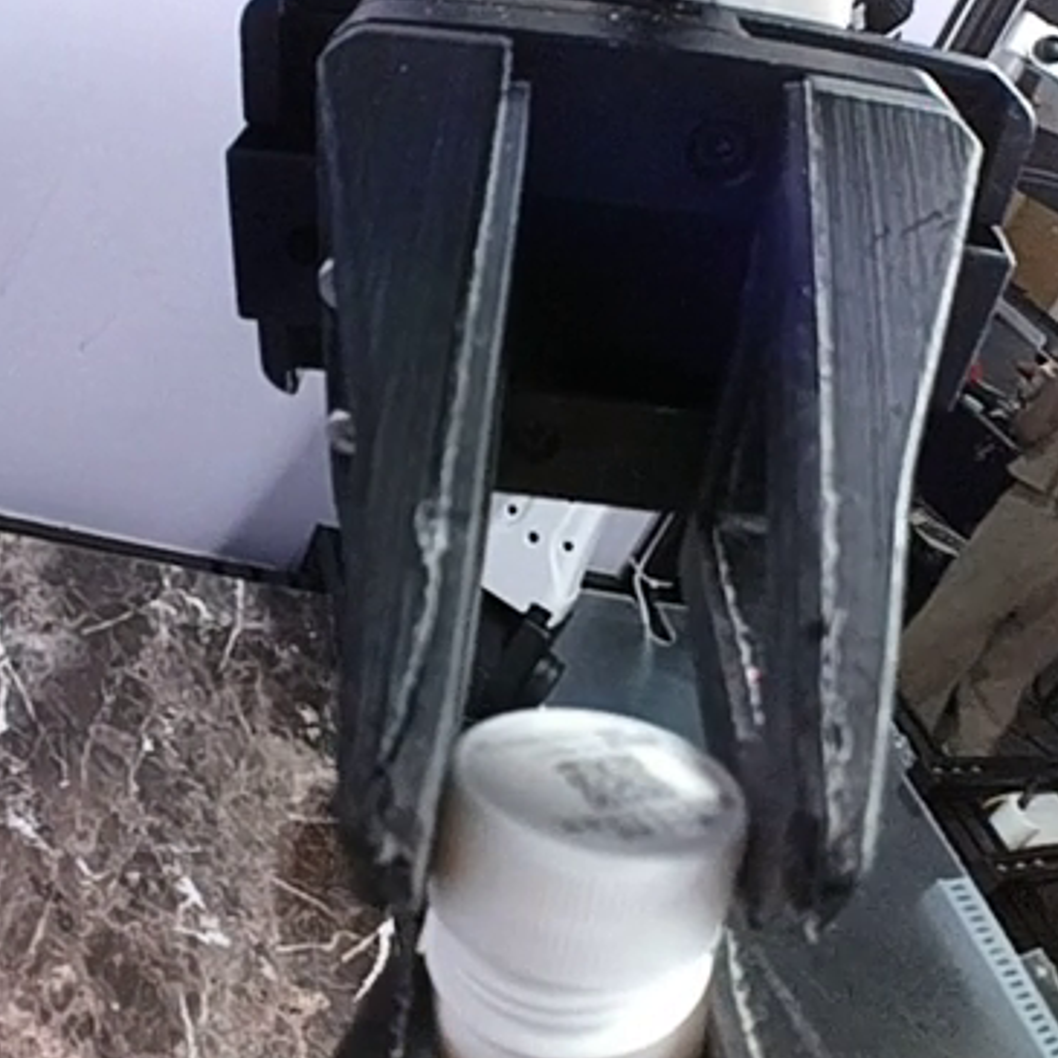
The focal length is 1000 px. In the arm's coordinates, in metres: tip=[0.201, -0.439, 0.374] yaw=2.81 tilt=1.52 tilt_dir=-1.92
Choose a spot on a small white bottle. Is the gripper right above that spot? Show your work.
Small white bottle: pixel (592, 833)
Where the gripper would land: (576, 990)
Gap right in the picture ≈ -0.013 m
Gap up in the picture ≈ -0.008 m, ignoring height (the point only appears above the landing spot because of the viewpoint)
Picture right, in the arm's axes = (cos(yaw), sin(yaw)) = (cos(2.81), sin(2.81)) = (-0.946, 0.326)
Picture up, in the arm's axes = (-sin(yaw), cos(yaw)) = (-0.326, -0.946)
Move = gap right × picture right + gap up × picture up = -0.013 × (-0.946, 0.326) + (-0.008) × (-0.326, -0.946) = (0.015, 0.003) m
Goal = tip + move = (0.201, -0.439) + (0.015, 0.003) = (0.216, -0.436) m
Distance to move = √(0.015² + 0.003²) = 0.015 m
Lined up (within 0.02 m)? 0.015 < 0.02, so yes
